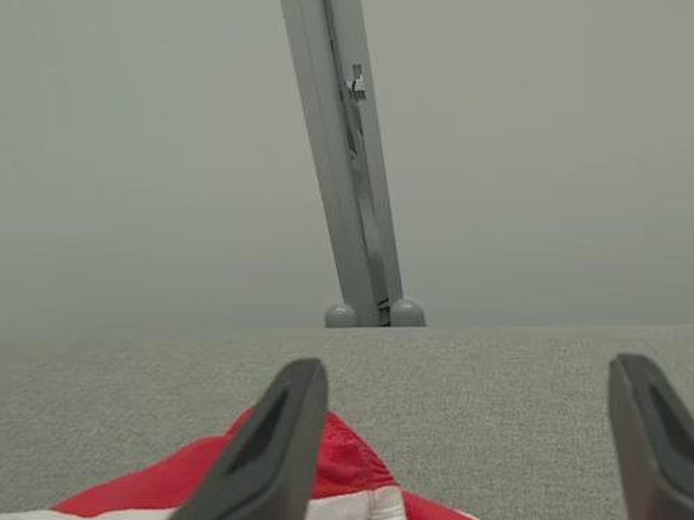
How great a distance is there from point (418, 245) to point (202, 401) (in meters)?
0.38

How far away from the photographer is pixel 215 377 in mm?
465

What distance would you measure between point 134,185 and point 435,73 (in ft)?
1.18

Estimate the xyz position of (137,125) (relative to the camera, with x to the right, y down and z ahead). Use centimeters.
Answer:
(-21.7, -13.9, 79.4)

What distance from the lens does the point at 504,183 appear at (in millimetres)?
708

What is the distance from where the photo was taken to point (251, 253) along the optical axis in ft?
2.69

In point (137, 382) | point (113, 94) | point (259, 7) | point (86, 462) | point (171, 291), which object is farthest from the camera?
point (171, 291)

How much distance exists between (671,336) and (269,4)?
48.7 centimetres

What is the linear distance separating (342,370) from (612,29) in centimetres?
40.4

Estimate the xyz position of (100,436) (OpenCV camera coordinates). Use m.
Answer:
(-0.139, 0.102, 0.418)

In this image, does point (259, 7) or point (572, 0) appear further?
point (259, 7)

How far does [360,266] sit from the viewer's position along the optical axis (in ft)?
2.61

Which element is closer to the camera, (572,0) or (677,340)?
(677,340)

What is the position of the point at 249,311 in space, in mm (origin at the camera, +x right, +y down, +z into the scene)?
(-113, 63, 853)

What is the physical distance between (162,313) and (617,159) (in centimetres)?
55.9

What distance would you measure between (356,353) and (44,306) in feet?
1.98

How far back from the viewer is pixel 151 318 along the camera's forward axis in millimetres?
899

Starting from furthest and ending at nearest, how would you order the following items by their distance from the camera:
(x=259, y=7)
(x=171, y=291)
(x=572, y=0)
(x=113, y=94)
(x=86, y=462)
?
(x=171, y=291), (x=113, y=94), (x=259, y=7), (x=572, y=0), (x=86, y=462)

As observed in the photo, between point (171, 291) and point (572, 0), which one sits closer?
point (572, 0)

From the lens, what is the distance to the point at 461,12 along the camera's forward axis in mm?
656

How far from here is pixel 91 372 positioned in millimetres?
507

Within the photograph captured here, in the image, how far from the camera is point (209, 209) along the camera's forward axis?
811 millimetres

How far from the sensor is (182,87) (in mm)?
761
